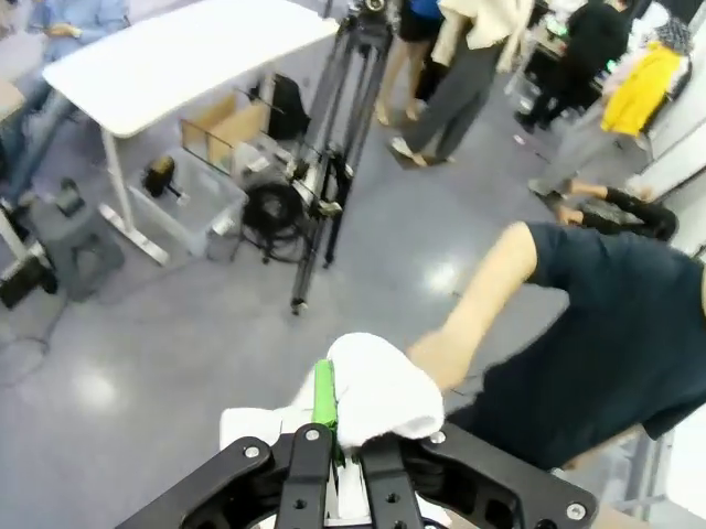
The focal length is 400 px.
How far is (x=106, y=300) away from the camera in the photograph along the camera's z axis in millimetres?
1558

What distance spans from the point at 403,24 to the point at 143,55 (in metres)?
1.522

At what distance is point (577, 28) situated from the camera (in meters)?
2.594

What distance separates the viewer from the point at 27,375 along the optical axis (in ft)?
4.146

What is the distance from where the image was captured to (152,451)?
1294mm

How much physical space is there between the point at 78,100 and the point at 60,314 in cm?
98.9

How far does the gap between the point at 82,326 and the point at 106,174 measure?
93.1cm

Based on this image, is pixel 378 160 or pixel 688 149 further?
pixel 688 149

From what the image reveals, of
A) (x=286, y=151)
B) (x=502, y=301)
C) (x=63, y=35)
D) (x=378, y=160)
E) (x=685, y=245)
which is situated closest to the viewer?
(x=502, y=301)

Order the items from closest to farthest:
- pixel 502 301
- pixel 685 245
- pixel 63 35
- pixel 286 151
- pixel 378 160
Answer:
pixel 502 301 < pixel 63 35 < pixel 286 151 < pixel 378 160 < pixel 685 245

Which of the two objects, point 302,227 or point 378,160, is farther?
point 378,160

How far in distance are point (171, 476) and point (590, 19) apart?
414.4 cm

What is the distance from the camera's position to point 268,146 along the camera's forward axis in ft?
6.872

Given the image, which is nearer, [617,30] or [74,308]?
[74,308]

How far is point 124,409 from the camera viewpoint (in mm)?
1344

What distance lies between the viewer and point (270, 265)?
1.878 meters

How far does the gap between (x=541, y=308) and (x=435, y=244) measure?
756mm

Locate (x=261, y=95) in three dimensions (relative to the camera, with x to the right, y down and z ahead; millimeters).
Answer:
(-498, -953, 2013)

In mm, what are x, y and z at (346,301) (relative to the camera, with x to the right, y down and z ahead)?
(-27, 154, 1875)

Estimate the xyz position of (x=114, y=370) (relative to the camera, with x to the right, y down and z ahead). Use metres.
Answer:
(-0.988, 0.423, 1.411)

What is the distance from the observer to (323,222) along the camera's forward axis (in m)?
1.422

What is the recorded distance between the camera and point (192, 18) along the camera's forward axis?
137.5 centimetres

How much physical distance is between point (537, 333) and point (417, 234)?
899mm
